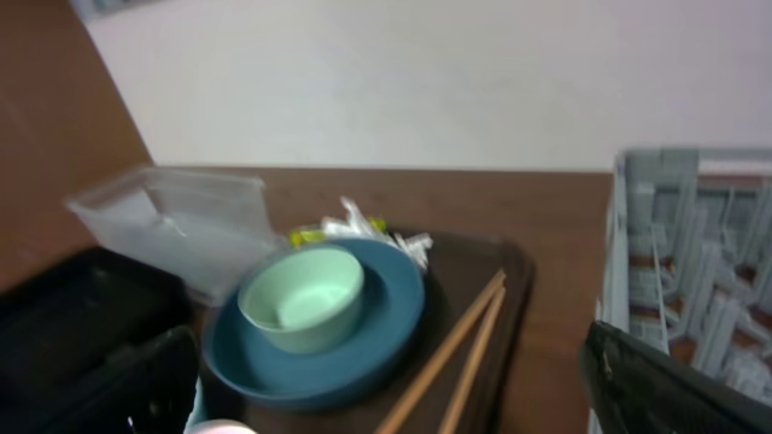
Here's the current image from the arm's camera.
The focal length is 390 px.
| fingertip approach distance the large blue bowl at pixel column 291, row 381 (meters) | 0.18 |
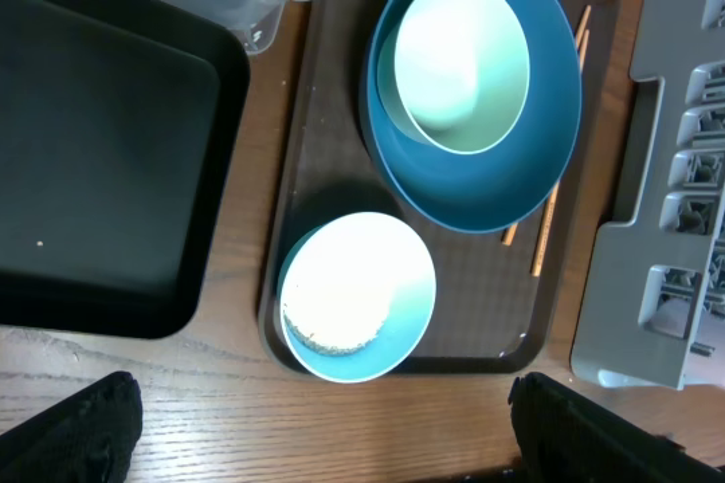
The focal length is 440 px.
| fingertip approach distance the black tray at pixel column 70, row 98 (meters) | 0.19 |
